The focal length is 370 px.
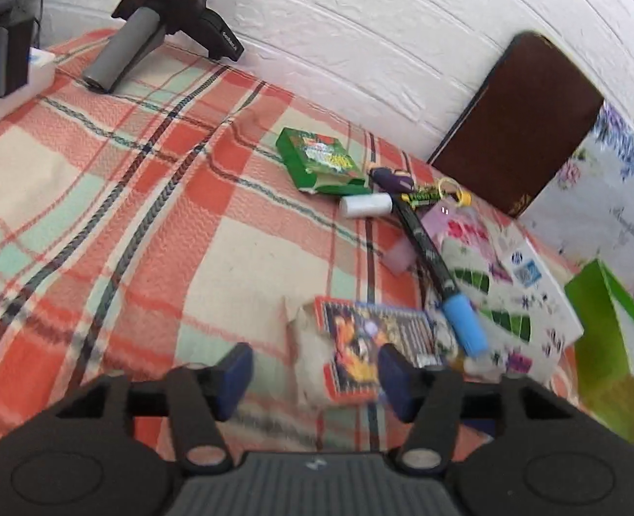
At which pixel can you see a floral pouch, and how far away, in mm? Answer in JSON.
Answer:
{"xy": [494, 287], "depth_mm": 244}

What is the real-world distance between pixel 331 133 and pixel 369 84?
0.368 ft

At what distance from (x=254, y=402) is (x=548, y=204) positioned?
0.533 metres

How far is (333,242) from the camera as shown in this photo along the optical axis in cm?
25.7

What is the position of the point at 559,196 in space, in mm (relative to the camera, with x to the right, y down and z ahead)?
(376, -98, 471)

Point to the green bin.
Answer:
[625, 347]

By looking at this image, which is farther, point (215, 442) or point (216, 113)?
point (216, 113)

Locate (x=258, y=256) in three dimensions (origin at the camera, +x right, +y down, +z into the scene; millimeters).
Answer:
(-35, -1, 215)

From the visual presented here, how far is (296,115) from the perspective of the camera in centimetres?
36.7

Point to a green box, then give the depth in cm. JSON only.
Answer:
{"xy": [320, 162], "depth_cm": 28.2}

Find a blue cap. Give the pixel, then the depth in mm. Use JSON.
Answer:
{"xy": [464, 325], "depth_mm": 217}

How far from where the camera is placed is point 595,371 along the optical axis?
0.291 meters

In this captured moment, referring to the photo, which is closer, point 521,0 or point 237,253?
point 237,253

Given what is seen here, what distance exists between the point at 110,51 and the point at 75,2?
0.860 feet

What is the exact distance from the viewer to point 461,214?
322 mm

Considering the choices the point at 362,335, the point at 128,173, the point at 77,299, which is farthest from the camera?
the point at 128,173

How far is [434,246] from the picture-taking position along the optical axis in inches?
10.30

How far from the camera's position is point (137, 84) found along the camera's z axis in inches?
11.02

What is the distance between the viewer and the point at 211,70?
0.355 meters

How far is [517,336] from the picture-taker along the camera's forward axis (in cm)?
22.0

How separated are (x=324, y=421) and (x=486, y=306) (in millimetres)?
141

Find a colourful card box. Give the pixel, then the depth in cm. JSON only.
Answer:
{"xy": [366, 341], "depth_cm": 18.9}

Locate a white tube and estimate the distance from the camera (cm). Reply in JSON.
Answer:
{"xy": [366, 205], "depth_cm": 28.2}
